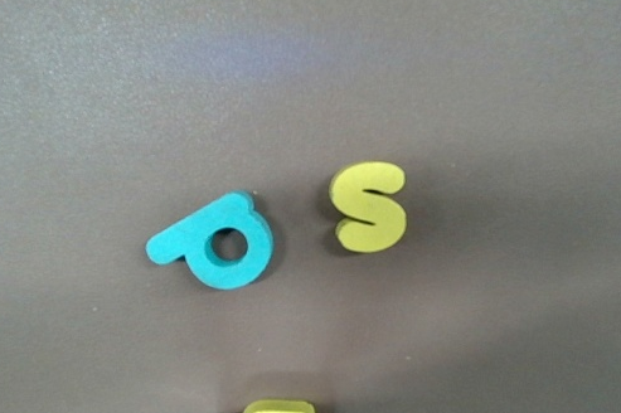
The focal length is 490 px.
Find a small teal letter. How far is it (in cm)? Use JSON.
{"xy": [187, 239], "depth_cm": 13.4}
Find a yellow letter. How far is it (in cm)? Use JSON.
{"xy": [374, 226], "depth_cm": 13.4}
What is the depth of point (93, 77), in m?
0.13
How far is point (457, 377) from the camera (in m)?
0.15
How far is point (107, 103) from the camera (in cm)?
13.3
